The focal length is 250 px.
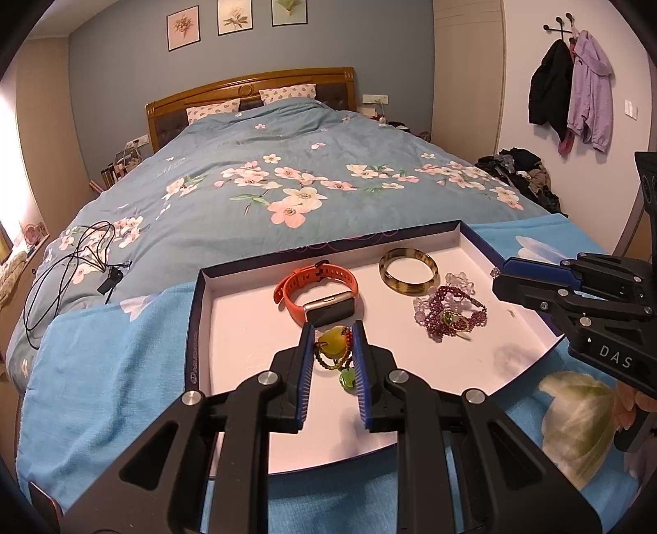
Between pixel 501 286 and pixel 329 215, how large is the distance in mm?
371

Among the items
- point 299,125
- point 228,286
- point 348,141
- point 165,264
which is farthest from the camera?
point 299,125

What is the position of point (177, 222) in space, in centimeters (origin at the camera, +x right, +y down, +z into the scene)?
(-31.5, -8.7, 44.4)

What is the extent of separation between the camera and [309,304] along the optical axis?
19.4cm

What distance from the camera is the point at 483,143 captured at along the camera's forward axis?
1.619 metres

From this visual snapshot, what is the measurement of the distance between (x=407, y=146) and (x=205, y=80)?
5.847 ft

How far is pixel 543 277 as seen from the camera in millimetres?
120

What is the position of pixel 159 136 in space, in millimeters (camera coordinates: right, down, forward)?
(-1460, -1093, 1571)

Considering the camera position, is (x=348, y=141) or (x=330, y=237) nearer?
(x=330, y=237)

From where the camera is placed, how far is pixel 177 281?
1.151ft

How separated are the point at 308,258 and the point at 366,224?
237 millimetres

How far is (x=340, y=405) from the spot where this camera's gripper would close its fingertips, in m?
0.067

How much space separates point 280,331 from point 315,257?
82 millimetres

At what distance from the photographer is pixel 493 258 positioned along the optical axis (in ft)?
0.770

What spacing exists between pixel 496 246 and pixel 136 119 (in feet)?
8.535

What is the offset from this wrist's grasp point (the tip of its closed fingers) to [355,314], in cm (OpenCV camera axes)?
(2.1, 0.8, 8.6)

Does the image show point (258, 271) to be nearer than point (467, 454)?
No

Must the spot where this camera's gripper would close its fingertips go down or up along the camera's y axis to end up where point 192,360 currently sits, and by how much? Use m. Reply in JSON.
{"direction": "down", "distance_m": 0.035}

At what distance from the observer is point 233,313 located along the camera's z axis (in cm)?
21.9

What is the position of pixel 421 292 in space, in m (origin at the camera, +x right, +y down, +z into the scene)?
(0.086, 0.026, 0.231)

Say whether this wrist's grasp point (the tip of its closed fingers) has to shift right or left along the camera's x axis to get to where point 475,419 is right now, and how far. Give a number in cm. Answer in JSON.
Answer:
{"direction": "right", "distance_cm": 4.2}

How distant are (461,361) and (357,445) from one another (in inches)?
4.12

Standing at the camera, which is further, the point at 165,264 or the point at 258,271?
the point at 165,264

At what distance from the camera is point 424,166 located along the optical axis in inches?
31.74

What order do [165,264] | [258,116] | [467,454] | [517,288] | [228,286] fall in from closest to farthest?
[467,454], [517,288], [228,286], [165,264], [258,116]

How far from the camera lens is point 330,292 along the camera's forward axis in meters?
0.236

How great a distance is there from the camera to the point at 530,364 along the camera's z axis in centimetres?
15.8
